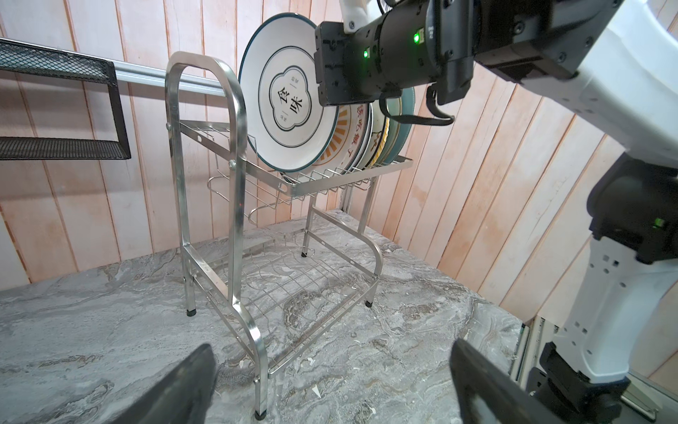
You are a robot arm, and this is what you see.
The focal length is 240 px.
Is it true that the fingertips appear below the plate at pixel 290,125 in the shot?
Yes.
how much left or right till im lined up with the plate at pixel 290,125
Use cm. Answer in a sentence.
The lateral offset of the plate at pixel 290,125 from the gripper fingertips is 6.0 cm left.
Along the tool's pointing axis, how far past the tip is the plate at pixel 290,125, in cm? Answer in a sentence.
Projected onto the approach axis, the distance from the fingertips to the plate at pixel 290,125 comes to 33.3 cm.
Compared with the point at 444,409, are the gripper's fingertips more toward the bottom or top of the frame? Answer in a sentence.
The gripper's fingertips are nearer the top of the frame than the point at 444,409.
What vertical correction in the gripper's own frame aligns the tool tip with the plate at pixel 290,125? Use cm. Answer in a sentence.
For the arm to point straight at the plate at pixel 290,125, its up/down shift in gripper coordinates is 4.2 cm up.
